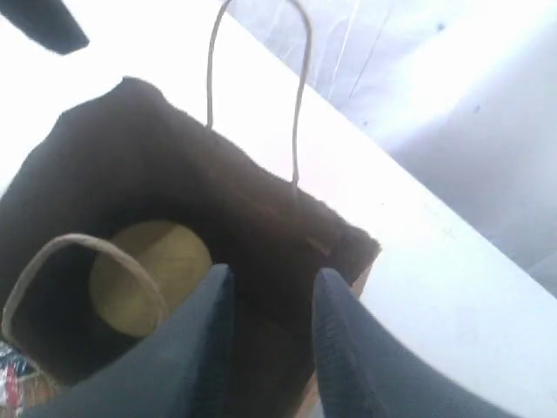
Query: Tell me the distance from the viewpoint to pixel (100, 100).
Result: Maybe 28.3 cm.
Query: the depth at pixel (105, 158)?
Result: 31.5 cm.
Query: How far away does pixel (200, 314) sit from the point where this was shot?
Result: Estimated at 8.7 cm.
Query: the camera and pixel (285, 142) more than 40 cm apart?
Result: Yes
